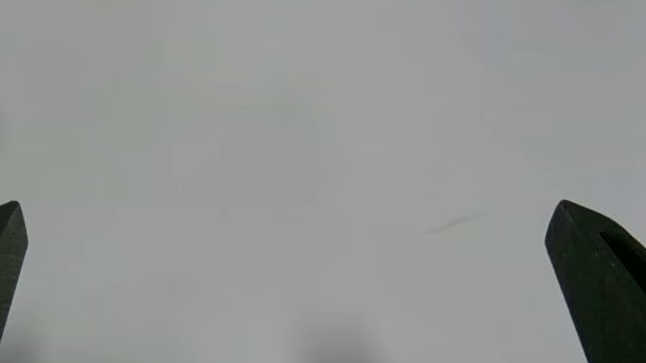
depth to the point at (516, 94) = 12.2 in
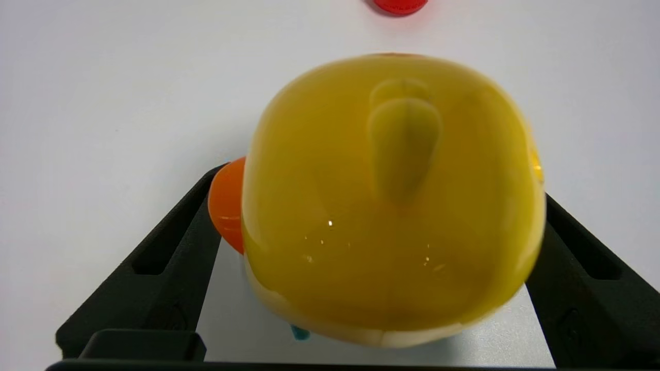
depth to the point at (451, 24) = 7.9 in
